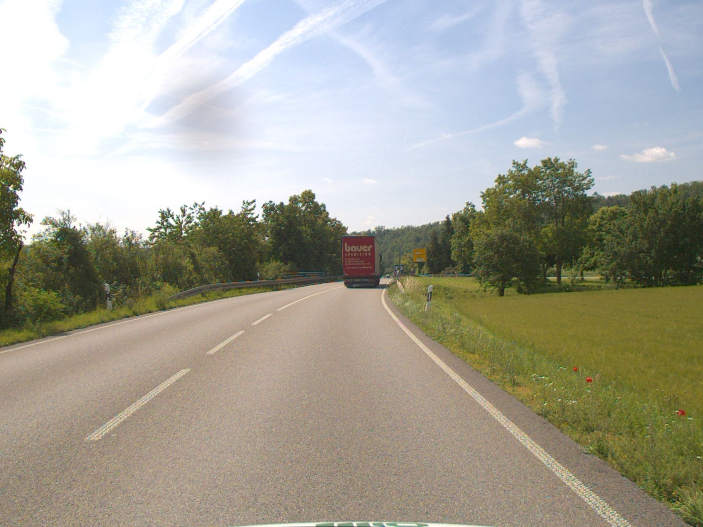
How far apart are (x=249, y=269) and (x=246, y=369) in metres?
46.8

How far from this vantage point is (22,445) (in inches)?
232

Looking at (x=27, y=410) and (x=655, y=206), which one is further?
(x=655, y=206)

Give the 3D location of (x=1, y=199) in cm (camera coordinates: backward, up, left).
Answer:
(-1939, 169, 968)

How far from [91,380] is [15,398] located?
123cm

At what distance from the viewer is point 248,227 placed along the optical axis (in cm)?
5761

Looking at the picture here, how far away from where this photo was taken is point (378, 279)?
65720mm

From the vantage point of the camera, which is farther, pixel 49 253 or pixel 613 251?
pixel 613 251

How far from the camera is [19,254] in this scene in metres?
20.6

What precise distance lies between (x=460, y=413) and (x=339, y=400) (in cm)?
139

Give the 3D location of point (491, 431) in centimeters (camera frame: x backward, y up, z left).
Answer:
(-655, -147, -129)

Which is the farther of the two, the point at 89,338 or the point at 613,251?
the point at 613,251

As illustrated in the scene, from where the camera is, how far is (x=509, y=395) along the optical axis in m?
8.47

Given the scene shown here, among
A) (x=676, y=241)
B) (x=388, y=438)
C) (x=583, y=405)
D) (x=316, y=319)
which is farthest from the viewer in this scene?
(x=676, y=241)

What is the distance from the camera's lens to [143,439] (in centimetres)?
618

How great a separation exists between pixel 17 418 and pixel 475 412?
461 centimetres

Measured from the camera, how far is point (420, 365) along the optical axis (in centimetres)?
1078

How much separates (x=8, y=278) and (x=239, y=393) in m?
15.0

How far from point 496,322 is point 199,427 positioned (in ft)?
94.4

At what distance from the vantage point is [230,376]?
9492 mm

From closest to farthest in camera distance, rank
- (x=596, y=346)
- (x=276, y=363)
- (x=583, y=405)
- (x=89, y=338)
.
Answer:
1. (x=583, y=405)
2. (x=276, y=363)
3. (x=89, y=338)
4. (x=596, y=346)

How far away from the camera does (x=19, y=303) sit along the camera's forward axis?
2215cm

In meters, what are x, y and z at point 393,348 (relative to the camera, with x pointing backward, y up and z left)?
(-13.14, -1.50, -0.76)
